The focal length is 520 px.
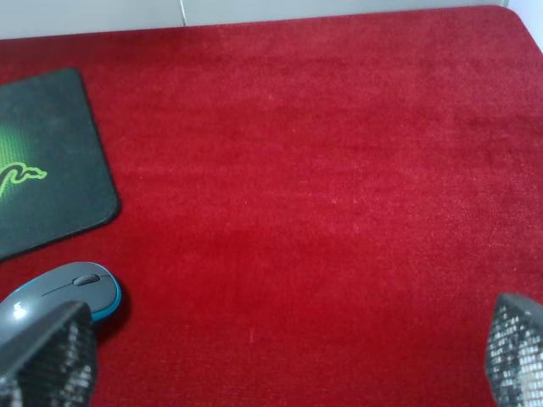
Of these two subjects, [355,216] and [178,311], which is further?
[355,216]

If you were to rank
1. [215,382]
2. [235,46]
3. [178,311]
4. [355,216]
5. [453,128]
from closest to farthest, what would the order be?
[215,382]
[178,311]
[355,216]
[453,128]
[235,46]

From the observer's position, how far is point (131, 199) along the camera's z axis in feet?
1.578

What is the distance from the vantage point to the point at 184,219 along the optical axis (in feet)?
1.521

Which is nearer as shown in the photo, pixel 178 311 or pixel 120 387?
pixel 120 387

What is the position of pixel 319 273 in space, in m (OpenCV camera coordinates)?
(0.038, 0.057, 0.421)

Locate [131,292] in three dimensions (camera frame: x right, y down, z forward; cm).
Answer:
(-11.4, 7.1, 41.7)

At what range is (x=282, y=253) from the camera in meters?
0.435

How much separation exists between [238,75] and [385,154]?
20.1 centimetres

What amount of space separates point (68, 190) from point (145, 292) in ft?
0.464

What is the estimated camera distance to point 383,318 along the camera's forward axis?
1.288 feet

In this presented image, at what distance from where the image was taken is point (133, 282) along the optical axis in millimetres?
423

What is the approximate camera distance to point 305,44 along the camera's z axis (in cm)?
63.0

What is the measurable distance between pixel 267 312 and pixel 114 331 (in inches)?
4.60

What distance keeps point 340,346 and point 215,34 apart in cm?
43.6

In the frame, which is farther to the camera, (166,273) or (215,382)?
(166,273)

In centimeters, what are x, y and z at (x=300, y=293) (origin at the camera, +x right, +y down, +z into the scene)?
(2.2, 7.1, 40.9)

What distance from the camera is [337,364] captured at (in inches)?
14.65

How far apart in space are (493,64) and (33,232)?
1.677 feet

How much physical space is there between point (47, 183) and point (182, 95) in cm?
17.4

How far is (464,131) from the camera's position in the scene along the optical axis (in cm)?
52.1

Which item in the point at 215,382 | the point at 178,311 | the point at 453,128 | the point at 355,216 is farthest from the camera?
the point at 453,128

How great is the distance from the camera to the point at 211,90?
0.581 m
